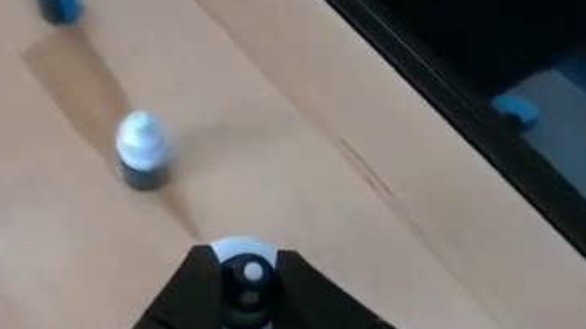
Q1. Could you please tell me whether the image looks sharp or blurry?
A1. Rather soft and blurry.

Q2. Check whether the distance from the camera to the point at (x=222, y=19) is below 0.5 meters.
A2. Yep.

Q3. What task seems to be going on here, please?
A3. Apparently gripping or handling a small object.

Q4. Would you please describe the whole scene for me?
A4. The camera looks down on a light wooden surface, with dark gripper fingers at the bottom edge around a black and white object. A small item with a pale, pointed top and a dark base stands to the left, and part of a blue object shows at the top left. A dark-framed area, with another blue item in it, fills the upper right corner.

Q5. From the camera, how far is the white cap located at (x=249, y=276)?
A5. 0.098 meters.

